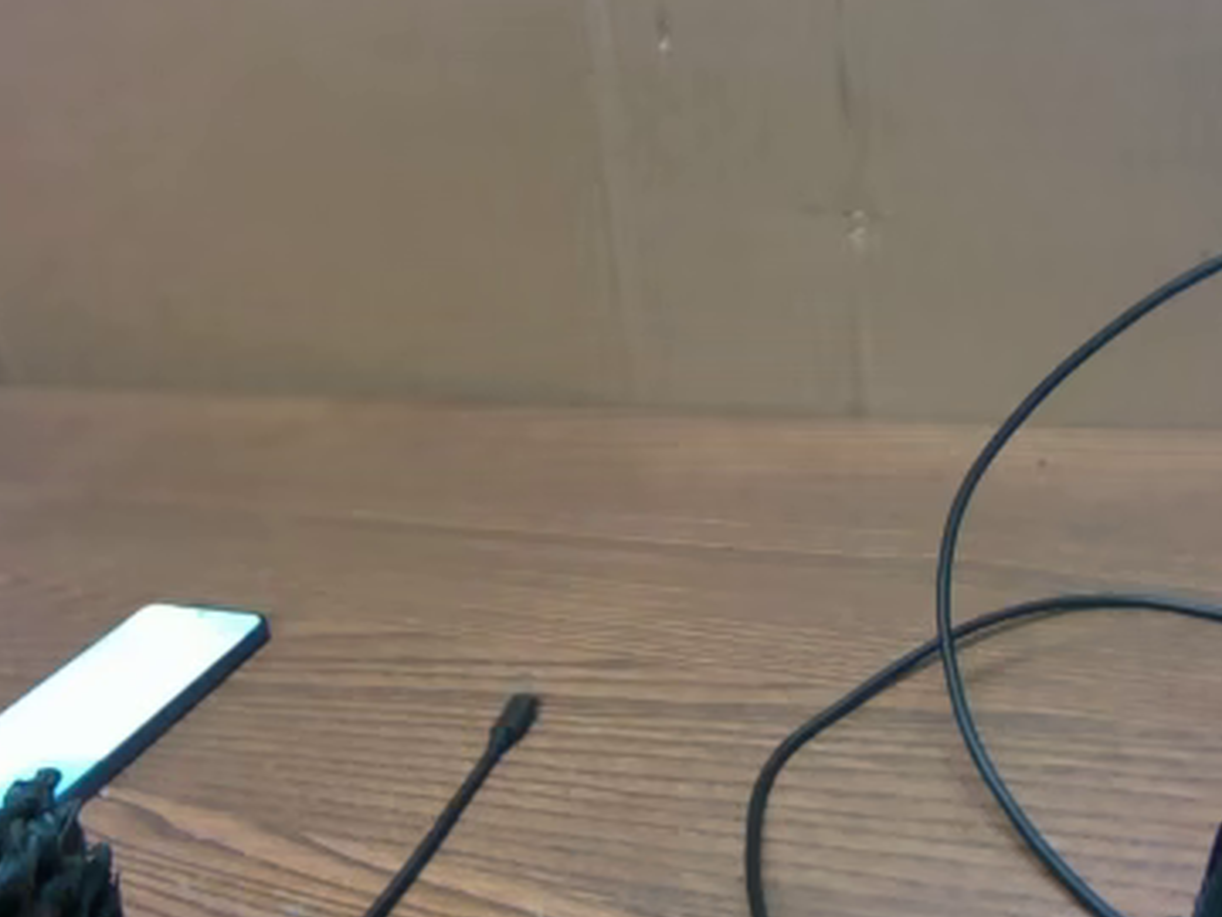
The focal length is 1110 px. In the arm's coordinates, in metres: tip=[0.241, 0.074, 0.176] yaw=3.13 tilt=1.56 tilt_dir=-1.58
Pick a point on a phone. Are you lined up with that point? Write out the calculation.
Phone: at (86, 721)
Spot straight below the gripper: below the picture
Gap right in the picture ≈ -0.258 m
Gap up in the picture ≈ 0.280 m
Picture right, in the arm's axes = (cos(yaw), sin(yaw)) = (cos(3.13), sin(3.13)) = (-1.000, 0.012)
Picture up, in the arm's axes = (-sin(yaw), cos(yaw)) = (-0.012, -1.000)
Move = gap right · picture right + gap up · picture up = -0.258 · (-1.000, 0.012) + 0.280 · (-0.012, -1.000) = (0.255, -0.283) m
New position = tip + move = (0.241, 0.074) + (0.255, -0.283) = (0.496, -0.209) m
Distance to move = √(0.255² + (-0.283)²) = 0.381 m
Lined up (within 0.02 m)? 0.381 ≥ 0.02, so no
